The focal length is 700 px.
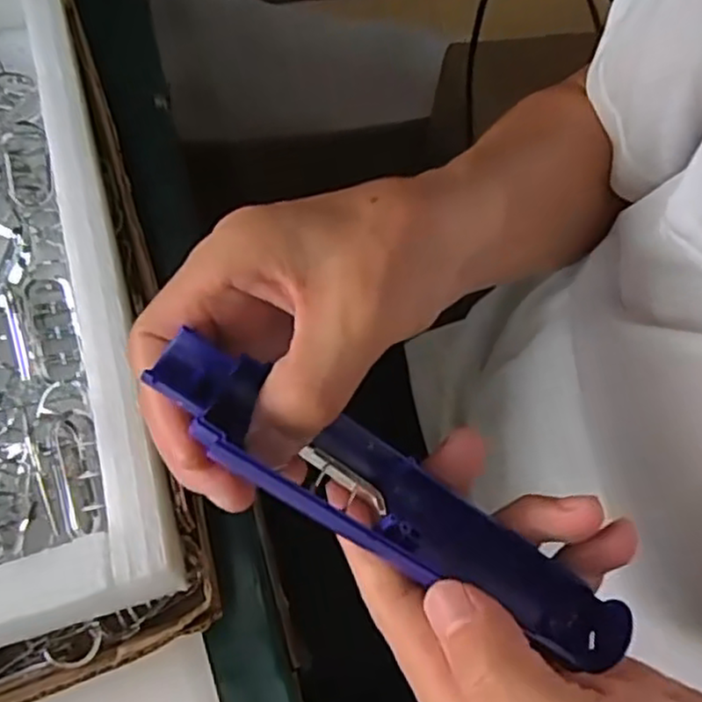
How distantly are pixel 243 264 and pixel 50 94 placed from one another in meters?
0.19

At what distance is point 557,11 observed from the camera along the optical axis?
1.04 meters

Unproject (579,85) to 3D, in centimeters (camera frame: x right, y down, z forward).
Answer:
(13.3, -15.4, 40.9)

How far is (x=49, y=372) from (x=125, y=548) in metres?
0.09

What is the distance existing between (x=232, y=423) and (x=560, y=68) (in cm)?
71.7

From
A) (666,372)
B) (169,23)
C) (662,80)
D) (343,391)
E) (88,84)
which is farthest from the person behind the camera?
(169,23)

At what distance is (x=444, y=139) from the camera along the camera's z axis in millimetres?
865

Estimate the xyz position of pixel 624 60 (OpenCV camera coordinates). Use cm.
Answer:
(13.7, -14.6, 35.2)

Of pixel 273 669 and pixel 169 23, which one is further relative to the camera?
pixel 169 23

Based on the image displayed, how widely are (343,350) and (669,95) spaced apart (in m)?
0.22

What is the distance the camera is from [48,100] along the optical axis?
1.132 feet

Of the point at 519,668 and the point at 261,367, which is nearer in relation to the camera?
the point at 519,668

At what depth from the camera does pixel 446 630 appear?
0.675 feet

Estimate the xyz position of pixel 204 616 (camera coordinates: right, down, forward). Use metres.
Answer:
(-0.059, 0.107, 0.284)

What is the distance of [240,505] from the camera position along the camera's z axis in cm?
22.7

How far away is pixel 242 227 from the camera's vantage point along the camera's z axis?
22.8 centimetres

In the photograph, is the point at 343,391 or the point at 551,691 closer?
the point at 551,691

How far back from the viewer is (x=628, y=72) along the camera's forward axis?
0.35 meters

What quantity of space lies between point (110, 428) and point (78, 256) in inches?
3.23

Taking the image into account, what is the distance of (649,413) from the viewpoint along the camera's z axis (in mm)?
298

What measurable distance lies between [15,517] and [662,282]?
28.8 cm

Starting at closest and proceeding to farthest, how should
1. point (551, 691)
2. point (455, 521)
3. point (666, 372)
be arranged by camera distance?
point (551, 691) → point (455, 521) → point (666, 372)

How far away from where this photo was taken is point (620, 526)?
23.9 cm
